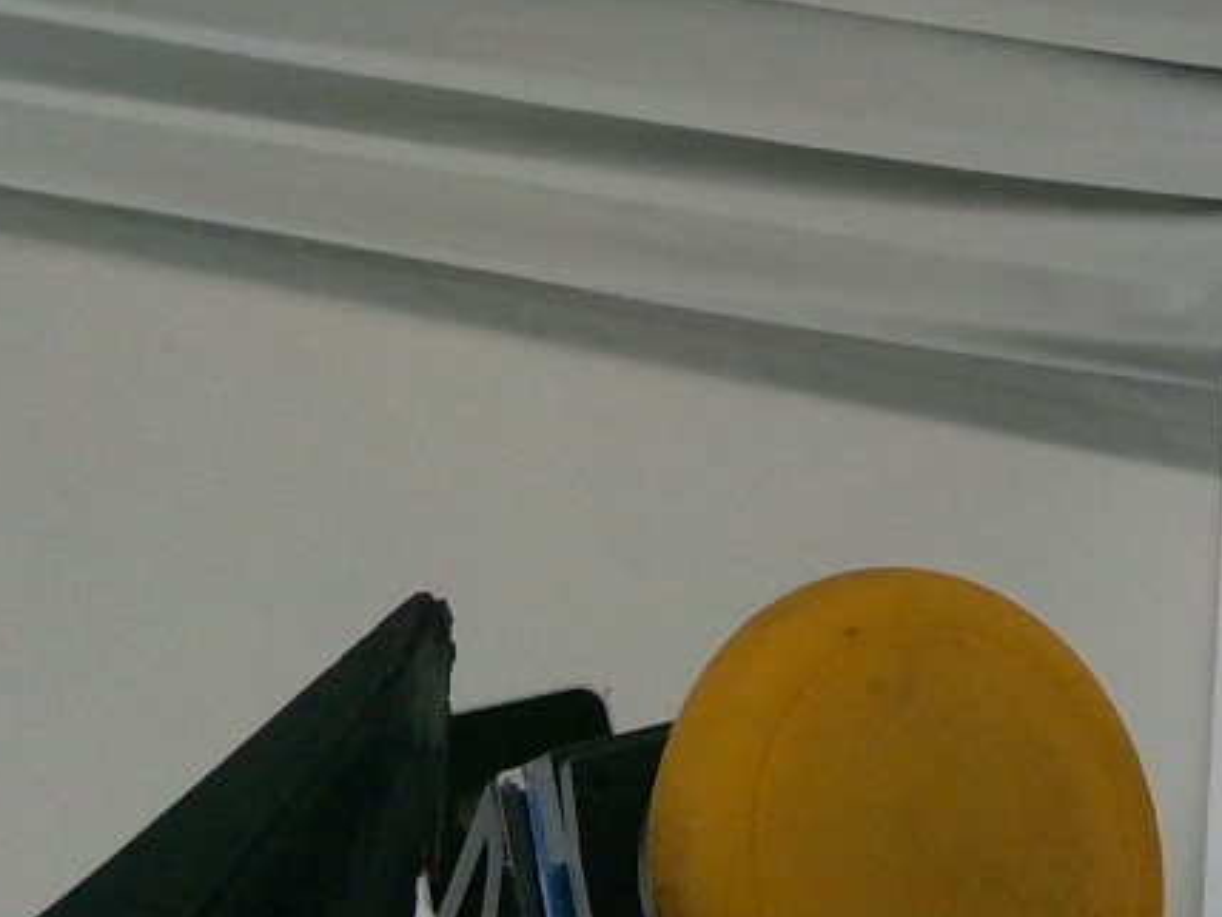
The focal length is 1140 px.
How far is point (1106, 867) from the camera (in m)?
0.084
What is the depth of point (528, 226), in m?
0.790
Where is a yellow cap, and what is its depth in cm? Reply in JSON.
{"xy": [901, 804], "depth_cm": 8.2}
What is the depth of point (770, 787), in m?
0.082
